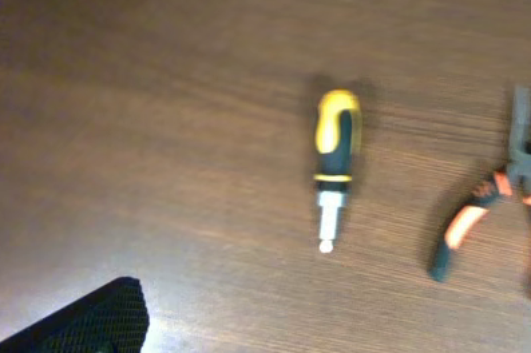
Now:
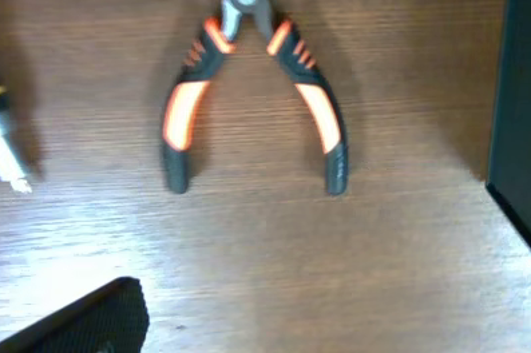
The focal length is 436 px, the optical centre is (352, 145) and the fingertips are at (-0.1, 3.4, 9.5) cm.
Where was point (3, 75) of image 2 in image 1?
[353, 172]
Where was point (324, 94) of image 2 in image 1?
out of view
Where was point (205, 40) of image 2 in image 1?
[495, 184]
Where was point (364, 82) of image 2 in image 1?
out of view
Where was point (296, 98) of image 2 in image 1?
[530, 238]
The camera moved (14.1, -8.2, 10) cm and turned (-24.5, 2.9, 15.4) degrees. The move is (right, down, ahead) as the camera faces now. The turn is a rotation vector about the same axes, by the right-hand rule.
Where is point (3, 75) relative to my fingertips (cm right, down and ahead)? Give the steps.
Same point in image 1: (353, 172)
Lens distortion: small
With the camera's turn undone = (353, 172) rotated by (24.5, -2.9, -15.4) degrees = (311, -18)
Parallax in x = 311 - 3 = 308 px
Pixels from centre = 311 - 352 = -41 px
Depth = (focal length * move right - pixels from centre * move ahead) / parallax = (436 * 14.1 - (-41) * 10) / 308 = (6147.6 - (-410)) / 308 = 6557.6 / 308 = 21.3 cm
Right of the camera ~ -17.3 cm
Down from the camera ~ -3.5 cm
From the fingertips = (right, down, depth) - fingertips = (-17.3, -3.5, 21.3) - (-0.1, 3.4, 9.5) = (-17.2, -6.9, 11.8) cm
Would closing now pinch that exact spot? no
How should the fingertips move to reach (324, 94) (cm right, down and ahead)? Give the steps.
Same point in image 1: out of view, so can't triangulate
Depth ~ 20.7 cm
Right of the camera = (x - centre x) * depth / focal length = (324 - 352) * 20.7 / 436 = -1.3 cm
Down from the camera = (y - centre y) * depth / focal length = (94 - 145) * 20.7 / 436 = -2.4 cm
From the fingertips = (right, down, depth) - fingertips = (-1.3, -2.4, 20.7) - (-0.1, 3.4, 9.5) = (-1.2, -5.8, 11.2) cm
Would closing now pinch that exact spot? no
